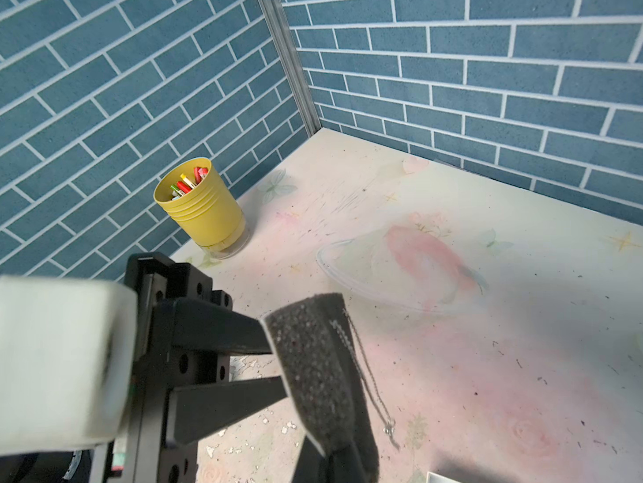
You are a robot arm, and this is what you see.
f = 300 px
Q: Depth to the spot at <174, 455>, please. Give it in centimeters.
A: 10.7 centimeters.
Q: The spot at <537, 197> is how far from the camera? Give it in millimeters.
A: 481 millimeters.
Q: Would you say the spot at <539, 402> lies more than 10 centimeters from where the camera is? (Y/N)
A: Y.
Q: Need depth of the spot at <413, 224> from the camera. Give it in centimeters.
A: 52.0 centimeters.
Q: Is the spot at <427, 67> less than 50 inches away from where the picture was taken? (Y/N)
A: Y.
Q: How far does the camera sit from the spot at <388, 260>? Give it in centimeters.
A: 48.8 centimeters.
